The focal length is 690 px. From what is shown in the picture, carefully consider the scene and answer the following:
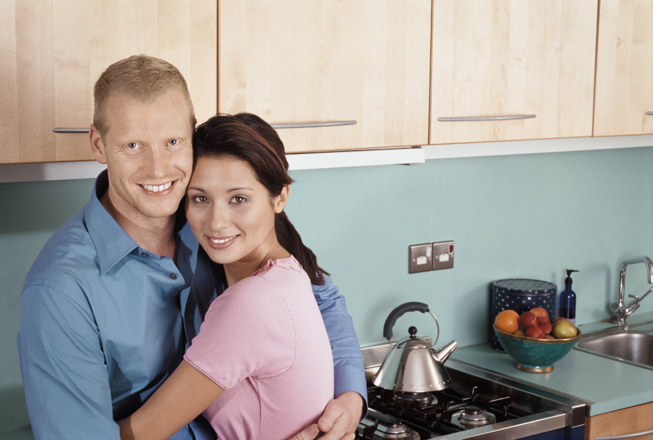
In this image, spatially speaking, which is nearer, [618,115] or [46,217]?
[46,217]

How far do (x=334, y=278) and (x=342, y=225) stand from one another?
17 centimetres

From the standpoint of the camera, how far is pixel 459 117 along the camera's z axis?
1.84m

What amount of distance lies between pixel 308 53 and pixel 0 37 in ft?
2.09

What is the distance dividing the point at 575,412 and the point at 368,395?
1.92ft

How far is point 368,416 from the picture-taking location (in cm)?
196

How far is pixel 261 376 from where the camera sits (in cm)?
123

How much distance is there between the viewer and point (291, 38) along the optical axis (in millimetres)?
1538

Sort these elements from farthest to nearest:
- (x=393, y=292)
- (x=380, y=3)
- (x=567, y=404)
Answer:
1. (x=393, y=292)
2. (x=567, y=404)
3. (x=380, y=3)

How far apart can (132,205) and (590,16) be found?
149 centimetres

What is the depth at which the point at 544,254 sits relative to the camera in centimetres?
269

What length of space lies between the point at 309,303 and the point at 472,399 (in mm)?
994

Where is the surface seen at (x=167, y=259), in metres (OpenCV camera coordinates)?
(-0.30, 0.07, 1.31)

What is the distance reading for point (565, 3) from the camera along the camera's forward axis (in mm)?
1979

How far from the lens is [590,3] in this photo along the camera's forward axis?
2033 mm

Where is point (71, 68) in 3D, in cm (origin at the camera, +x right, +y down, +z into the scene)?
(-48, -28, 130)

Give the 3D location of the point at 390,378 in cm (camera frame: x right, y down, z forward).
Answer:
(19, 46, 202)

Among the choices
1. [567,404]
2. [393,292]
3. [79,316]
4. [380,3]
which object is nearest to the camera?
[79,316]

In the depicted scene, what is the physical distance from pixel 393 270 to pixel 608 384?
0.75m

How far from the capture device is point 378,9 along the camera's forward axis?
1654 millimetres

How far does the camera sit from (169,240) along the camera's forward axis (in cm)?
140

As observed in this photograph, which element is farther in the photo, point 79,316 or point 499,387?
point 499,387

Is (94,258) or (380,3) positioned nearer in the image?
(94,258)
